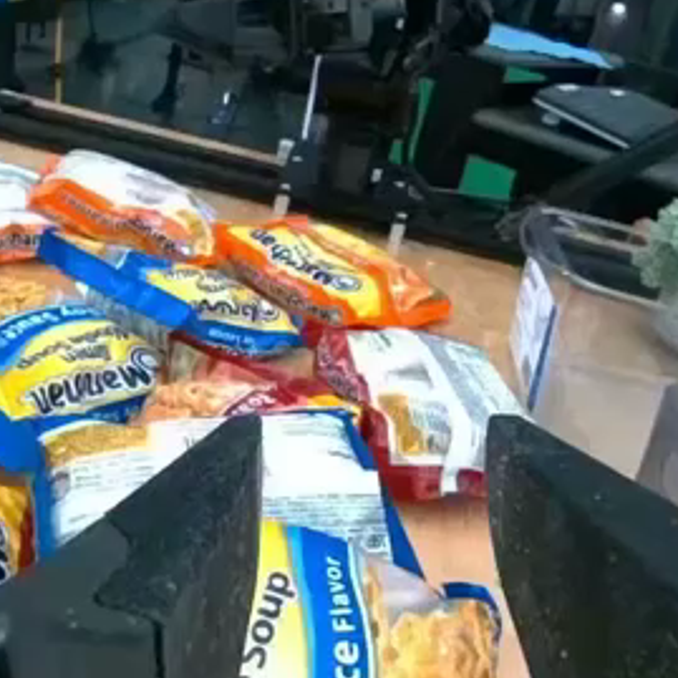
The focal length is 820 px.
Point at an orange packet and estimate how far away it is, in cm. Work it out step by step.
Position in the image: (313, 268)
Edges: (224, 225), (423, 324)
Size in pixels = sqrt((423 - 224)^2 + (324 - 225)^2) = 222 px
Actual size: about 15.2 cm
Distance from the camera = focal length * actual size / size in pixels = 820 * 15.2 / 222 = 56.1 cm
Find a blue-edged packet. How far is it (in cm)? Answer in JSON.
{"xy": [167, 296], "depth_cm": 40.8}
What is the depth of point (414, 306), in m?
0.556
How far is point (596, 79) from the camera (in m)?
1.274
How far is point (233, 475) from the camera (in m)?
0.085
